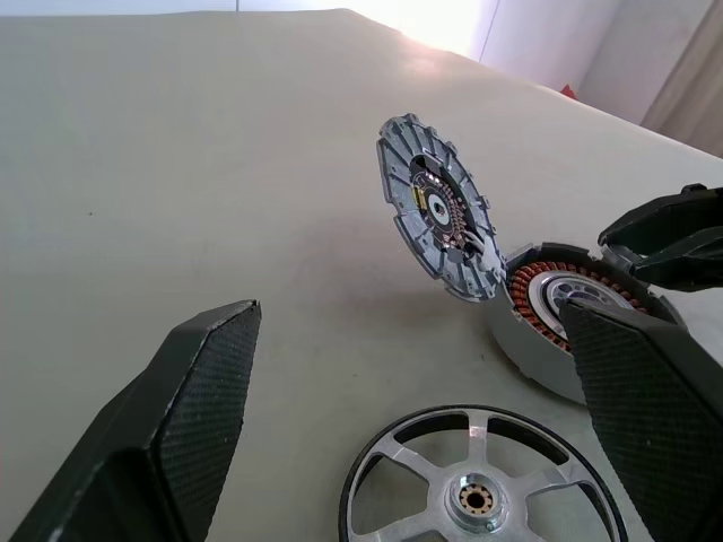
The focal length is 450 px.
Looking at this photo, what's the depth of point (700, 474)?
6.2 cm, roughly.
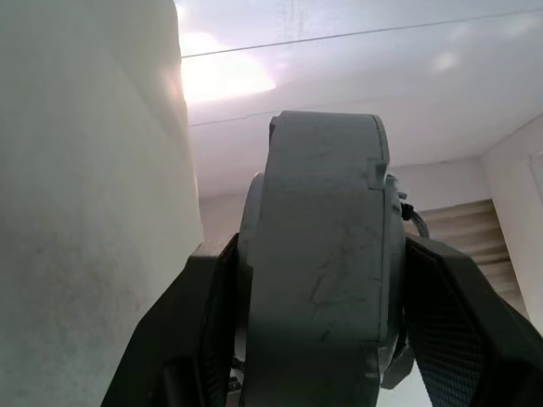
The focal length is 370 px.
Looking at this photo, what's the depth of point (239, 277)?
8.6 cm, roughly.
